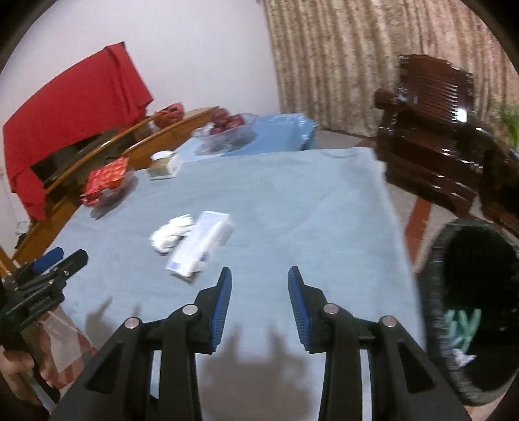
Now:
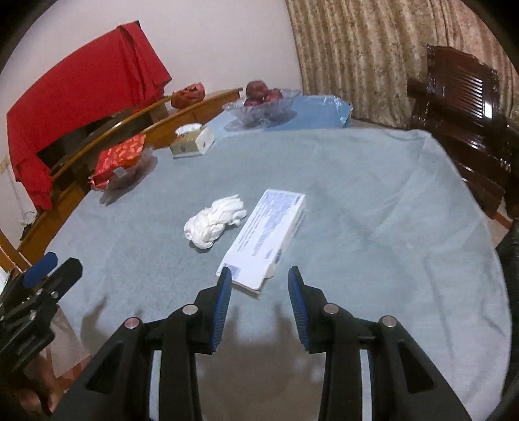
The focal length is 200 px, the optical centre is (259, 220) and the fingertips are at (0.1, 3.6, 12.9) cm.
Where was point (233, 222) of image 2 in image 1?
[184, 234]
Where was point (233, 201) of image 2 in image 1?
[186, 218]
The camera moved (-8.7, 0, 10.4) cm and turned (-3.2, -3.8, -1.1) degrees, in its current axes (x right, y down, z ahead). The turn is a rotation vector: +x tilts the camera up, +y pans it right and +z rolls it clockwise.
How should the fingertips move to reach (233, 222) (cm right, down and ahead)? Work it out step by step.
Same point in image 1: (184, 234)
Lens distortion: too large to triangulate
Estimated depth: about 28.5 cm
Right of the camera = (x - centre x) * depth / focal length = (233 - 259) * 28.5 / 200 = -3.7 cm
Down from the camera = (y - centre y) * depth / focal length = (222 - 220) * 28.5 / 200 = 0.3 cm
From the fingertips = (right, down, depth) - fingertips = (-3.7, 0.3, 28.5) - (0.1, 3.6, 12.9) = (-3.8, -3.3, 15.6) cm
Between the fingers? no
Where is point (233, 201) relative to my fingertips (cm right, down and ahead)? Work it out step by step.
Same point in image 1: (186, 218)
Lens distortion: too large to triangulate
Estimated depth: about 29.0 cm
Right of the camera = (x - centre x) * depth / focal length = (233 - 259) * 29.0 / 200 = -3.8 cm
Down from the camera = (y - centre y) * depth / focal length = (201 - 220) * 29.0 / 200 = -2.8 cm
From the fingertips = (right, down, depth) - fingertips = (-3.8, -2.8, 29.0) - (0.1, 3.6, 12.9) = (-3.9, -6.4, 16.1) cm
Between the fingers? no
